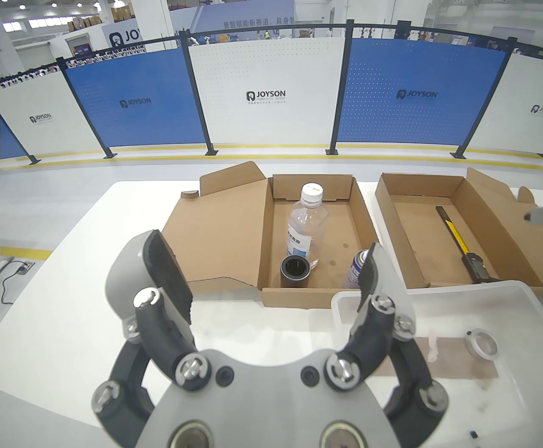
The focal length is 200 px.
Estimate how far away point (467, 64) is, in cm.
159.2
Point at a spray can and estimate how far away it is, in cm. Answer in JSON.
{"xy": [351, 282], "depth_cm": 34.1}
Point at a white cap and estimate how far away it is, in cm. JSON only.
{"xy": [312, 191], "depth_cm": 28.8}
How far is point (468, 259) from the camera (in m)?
0.386
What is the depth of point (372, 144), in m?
2.314
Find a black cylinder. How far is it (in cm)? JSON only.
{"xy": [295, 266], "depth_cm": 35.0}
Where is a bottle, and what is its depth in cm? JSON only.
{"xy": [308, 218], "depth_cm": 31.2}
